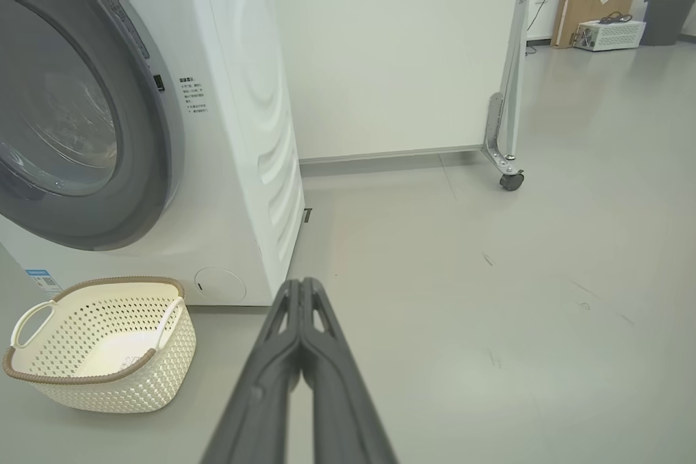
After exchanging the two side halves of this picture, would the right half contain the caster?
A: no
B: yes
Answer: A
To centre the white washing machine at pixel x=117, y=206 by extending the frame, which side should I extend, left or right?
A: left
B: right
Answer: A
